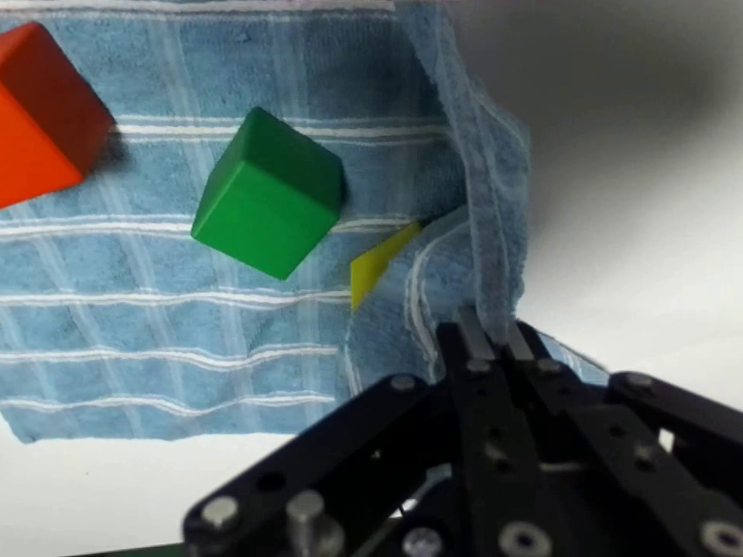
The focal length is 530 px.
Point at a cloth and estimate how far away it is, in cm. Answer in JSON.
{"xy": [124, 329], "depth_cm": 35.6}
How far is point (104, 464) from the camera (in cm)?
49.1
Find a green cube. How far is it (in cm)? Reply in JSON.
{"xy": [270, 194], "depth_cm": 22.5}
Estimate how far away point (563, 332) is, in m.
0.378
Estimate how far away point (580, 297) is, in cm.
35.3
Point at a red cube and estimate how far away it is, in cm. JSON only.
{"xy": [8, 124], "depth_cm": 19.7}
